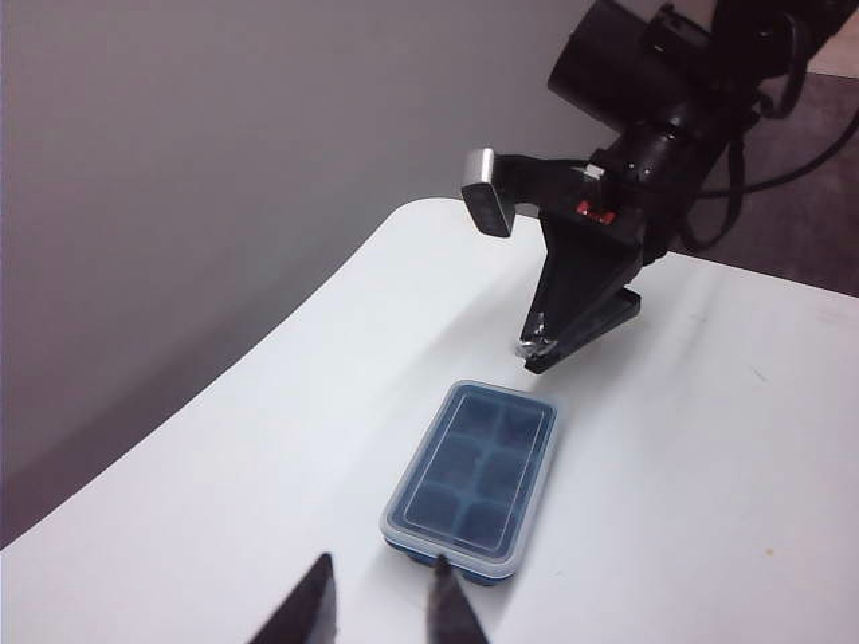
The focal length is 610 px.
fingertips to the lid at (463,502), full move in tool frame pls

Right 19 mm, down 146 mm, forward 158 mm

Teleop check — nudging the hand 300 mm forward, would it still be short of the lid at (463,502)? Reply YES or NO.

NO

